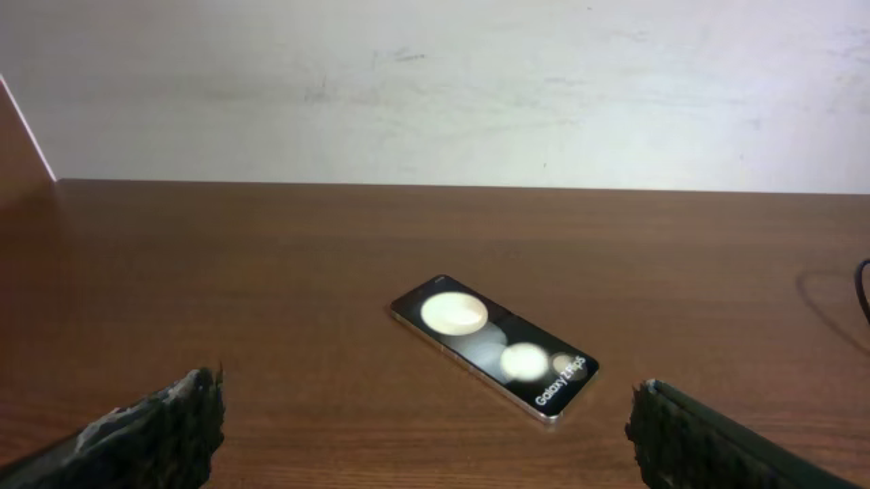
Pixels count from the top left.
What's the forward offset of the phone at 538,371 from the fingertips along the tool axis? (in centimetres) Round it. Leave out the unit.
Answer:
18
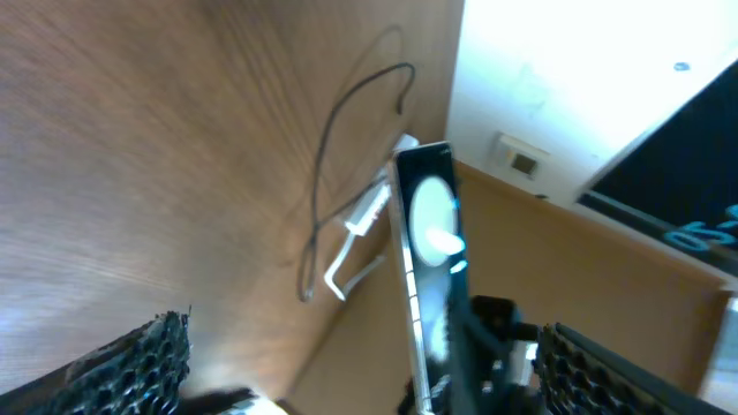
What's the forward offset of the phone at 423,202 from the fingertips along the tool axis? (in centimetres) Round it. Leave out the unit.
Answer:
14
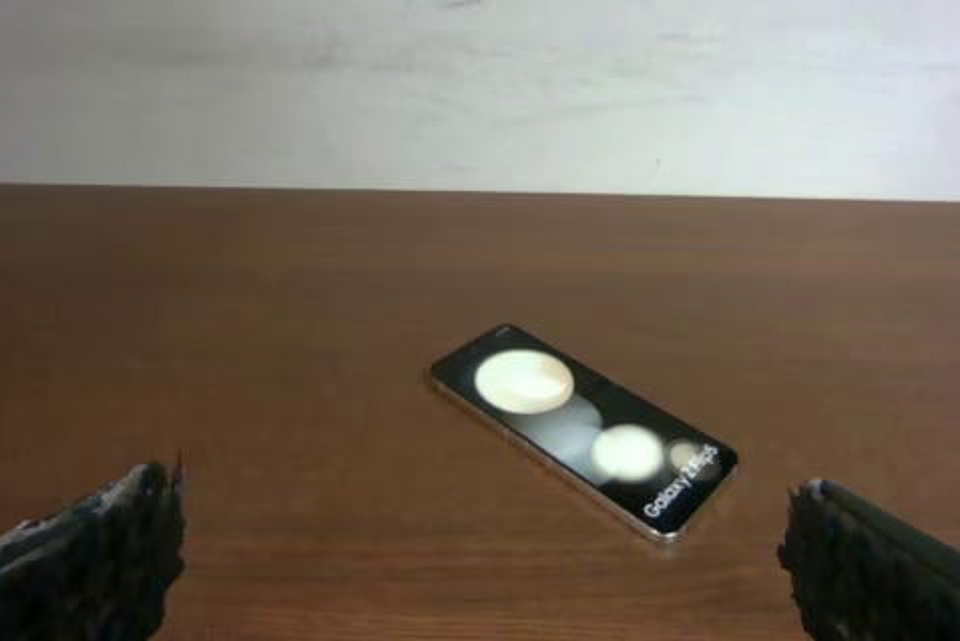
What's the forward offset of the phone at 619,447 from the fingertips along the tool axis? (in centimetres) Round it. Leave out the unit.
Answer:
19
